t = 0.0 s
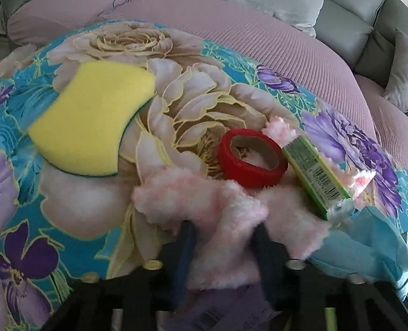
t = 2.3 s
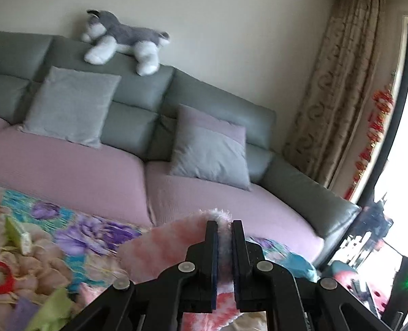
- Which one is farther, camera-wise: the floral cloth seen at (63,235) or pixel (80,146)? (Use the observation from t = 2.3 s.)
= pixel (80,146)
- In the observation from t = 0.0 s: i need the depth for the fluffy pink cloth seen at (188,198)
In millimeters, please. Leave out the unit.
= 122
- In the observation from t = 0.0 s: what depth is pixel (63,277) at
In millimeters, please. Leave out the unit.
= 94
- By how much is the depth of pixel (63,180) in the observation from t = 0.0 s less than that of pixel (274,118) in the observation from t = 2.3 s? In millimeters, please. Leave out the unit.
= 1292
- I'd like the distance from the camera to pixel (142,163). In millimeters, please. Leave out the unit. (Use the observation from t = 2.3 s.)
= 961
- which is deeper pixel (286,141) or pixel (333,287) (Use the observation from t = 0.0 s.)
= pixel (286,141)
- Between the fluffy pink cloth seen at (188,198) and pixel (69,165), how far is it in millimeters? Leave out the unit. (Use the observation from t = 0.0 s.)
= 85
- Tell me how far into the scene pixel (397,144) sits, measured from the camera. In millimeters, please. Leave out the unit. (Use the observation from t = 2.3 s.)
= 1026
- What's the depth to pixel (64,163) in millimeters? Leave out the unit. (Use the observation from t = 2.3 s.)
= 562
